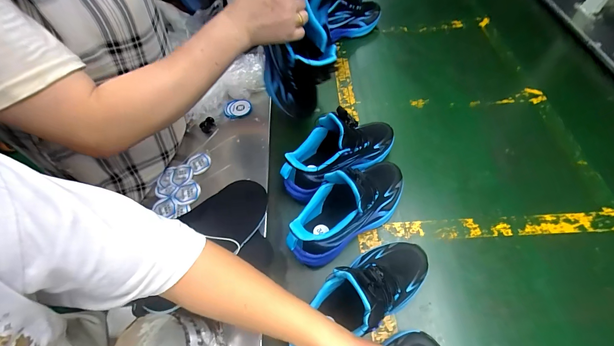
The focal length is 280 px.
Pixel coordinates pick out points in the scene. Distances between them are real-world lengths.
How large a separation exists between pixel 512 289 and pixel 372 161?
0.297 metres

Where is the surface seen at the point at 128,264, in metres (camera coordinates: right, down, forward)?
(-0.148, 0.076, 0.233)

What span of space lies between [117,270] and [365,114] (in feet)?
1.817

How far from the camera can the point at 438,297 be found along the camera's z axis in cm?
42.8

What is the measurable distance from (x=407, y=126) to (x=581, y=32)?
2.095ft

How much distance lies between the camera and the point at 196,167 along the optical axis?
1.848 feet

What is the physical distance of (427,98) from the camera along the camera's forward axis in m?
0.652

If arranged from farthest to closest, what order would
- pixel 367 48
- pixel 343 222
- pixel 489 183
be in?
pixel 367 48 → pixel 489 183 → pixel 343 222

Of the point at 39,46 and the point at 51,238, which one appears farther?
the point at 39,46

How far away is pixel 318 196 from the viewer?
43.6 centimetres

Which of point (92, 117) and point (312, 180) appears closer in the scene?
point (92, 117)

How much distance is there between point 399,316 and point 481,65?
0.619 meters

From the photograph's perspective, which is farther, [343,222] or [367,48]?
[367,48]

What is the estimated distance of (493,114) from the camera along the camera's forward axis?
62.7cm

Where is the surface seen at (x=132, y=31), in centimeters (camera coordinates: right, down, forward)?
(-23.3, -18.9, 37.4)

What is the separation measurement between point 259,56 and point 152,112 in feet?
1.511

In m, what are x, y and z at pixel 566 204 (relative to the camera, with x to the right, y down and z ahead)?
(0.467, 0.056, 0.506)

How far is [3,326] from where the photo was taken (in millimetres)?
176

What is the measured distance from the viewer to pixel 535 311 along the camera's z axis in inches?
16.45

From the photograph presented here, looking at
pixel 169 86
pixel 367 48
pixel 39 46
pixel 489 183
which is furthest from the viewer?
pixel 367 48

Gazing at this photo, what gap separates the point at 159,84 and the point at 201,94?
0.050 metres

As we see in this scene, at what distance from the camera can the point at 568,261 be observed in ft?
1.488

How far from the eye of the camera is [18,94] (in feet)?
0.836
